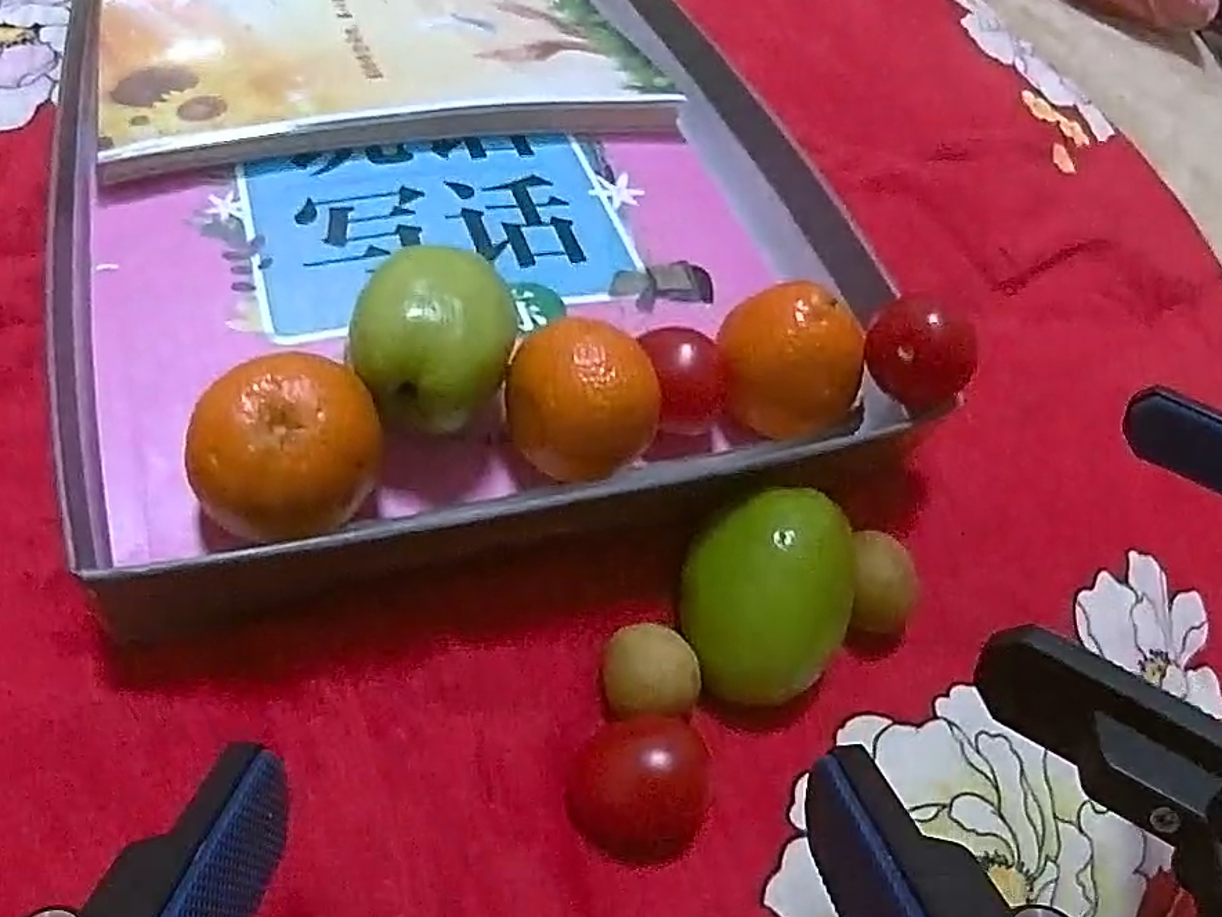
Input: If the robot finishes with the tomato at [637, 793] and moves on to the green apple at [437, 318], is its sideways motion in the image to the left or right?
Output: Left.
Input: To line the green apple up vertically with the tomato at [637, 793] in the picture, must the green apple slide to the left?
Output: No.
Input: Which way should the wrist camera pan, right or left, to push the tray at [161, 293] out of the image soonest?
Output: Right.
